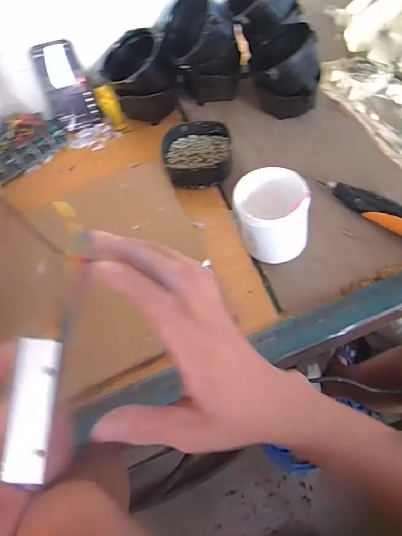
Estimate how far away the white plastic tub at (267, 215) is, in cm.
55.3
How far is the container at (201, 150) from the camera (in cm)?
67.7
